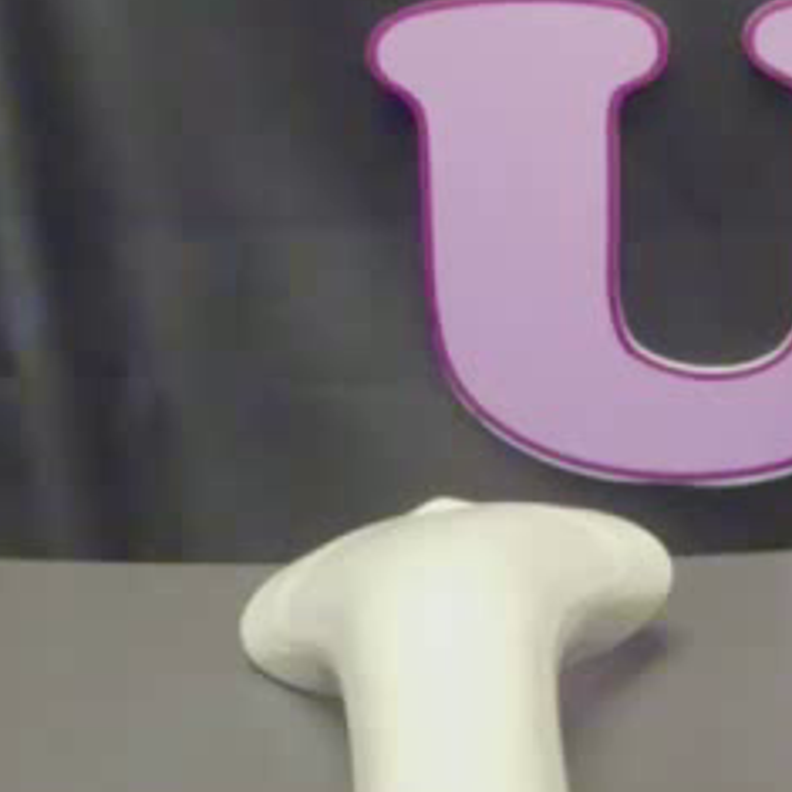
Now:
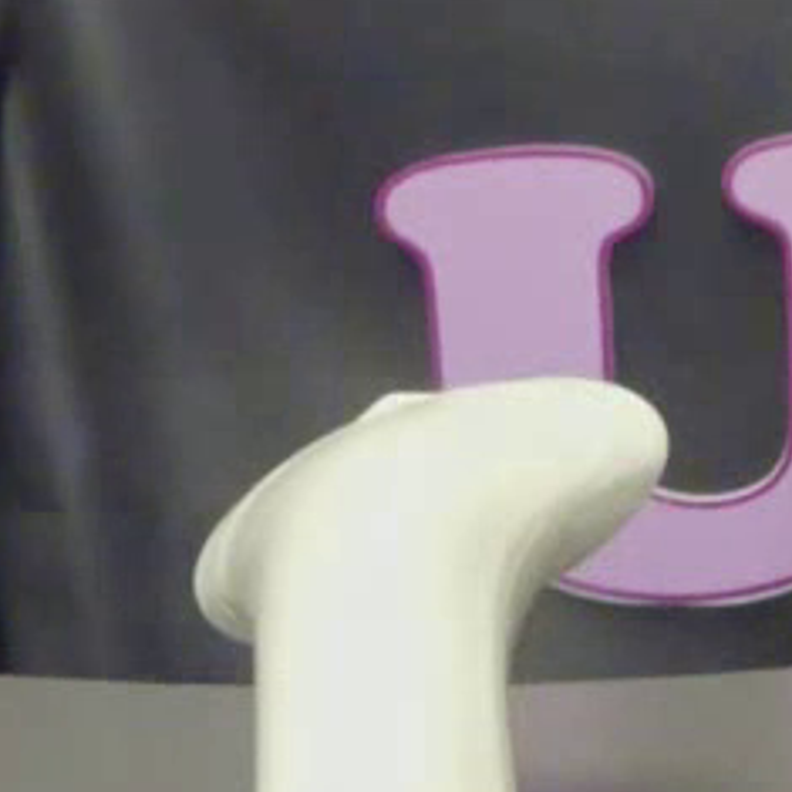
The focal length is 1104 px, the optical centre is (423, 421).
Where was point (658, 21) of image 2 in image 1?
out of view
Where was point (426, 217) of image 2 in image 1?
[421, 64]
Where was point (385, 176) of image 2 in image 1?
[380, 17]
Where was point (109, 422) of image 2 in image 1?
[70, 278]
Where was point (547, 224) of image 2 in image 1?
[553, 72]
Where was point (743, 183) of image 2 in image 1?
[764, 40]
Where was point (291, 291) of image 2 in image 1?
[272, 141]
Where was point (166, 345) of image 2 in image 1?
[134, 200]
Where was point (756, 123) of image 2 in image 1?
out of view
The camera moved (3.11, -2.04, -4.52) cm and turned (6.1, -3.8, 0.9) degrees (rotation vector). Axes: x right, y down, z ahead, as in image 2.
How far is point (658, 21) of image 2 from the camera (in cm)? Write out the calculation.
Match in image 1: out of view, so can't triangulate
Estimated depth: about 55.6 cm
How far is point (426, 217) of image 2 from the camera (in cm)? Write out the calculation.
Match in image 1: (421, 64)
Lens distortion: too large to triangulate
Estimated depth: about 59.9 cm
